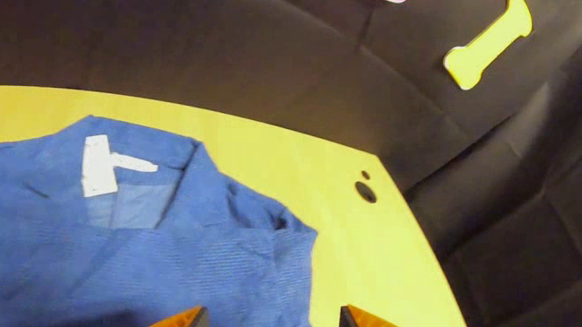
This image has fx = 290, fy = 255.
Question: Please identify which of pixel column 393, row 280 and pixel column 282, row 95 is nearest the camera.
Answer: pixel column 393, row 280

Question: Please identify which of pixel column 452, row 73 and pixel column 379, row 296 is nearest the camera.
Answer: pixel column 379, row 296

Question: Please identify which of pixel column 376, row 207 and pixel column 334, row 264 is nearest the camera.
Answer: pixel column 334, row 264

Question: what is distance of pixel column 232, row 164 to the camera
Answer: about 14.7 inches

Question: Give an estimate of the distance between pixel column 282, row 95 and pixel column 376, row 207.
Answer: about 10.5 inches

